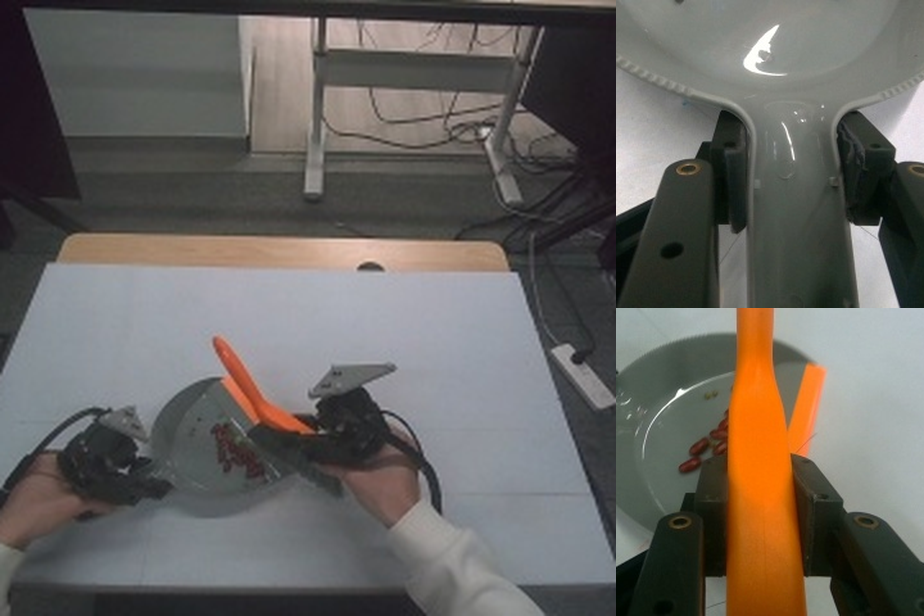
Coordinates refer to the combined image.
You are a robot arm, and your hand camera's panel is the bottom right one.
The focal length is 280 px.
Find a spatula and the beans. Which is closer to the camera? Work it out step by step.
Spatula: pixel (757, 469), depth ≈ 9.1 cm
Beans: pixel (701, 451), depth ≈ 20.9 cm
Depths: 9.1 < 20.9
Closer: spatula
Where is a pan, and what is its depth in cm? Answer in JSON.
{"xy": [639, 462], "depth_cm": 21.6}
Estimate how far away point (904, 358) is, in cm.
23.0
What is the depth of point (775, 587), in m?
0.072
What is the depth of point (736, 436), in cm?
10.1
